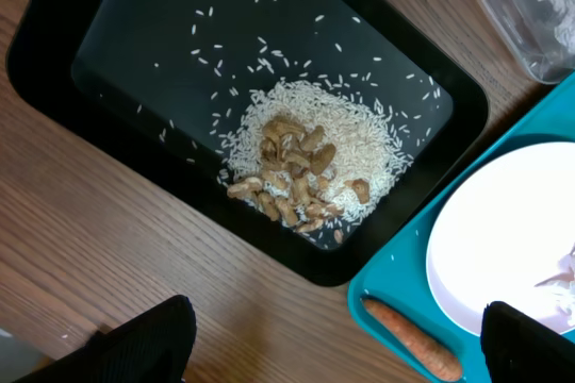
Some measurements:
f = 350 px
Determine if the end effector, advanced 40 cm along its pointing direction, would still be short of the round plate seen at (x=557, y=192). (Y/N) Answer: N
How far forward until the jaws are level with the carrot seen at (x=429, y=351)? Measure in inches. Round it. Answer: Along where the gripper points, the separation between its tips and the carrot seen at (x=429, y=351) is 6 in.
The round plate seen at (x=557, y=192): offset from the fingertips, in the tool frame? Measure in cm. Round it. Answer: In the end effector's own frame, reaching the round plate seen at (x=557, y=192) takes a move of 18 cm to the right, 5 cm down and 19 cm forward.
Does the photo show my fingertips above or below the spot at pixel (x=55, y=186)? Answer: The fingertips appear below the spot at pixel (x=55, y=186) in the photo.
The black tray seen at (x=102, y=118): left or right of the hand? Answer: Compared with the jaws, the black tray seen at (x=102, y=118) is off to the left.
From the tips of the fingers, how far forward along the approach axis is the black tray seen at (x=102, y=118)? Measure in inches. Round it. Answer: The black tray seen at (x=102, y=118) lies ahead of the gripper tips, along the gripper axis, by 7 in.
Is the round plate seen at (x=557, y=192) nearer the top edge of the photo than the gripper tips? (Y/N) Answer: Y.
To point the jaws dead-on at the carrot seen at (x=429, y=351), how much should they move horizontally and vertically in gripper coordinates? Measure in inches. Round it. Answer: The alignment correction needed for the carrot seen at (x=429, y=351) in the gripper's own frame is 3 in to the right and 8 in down.
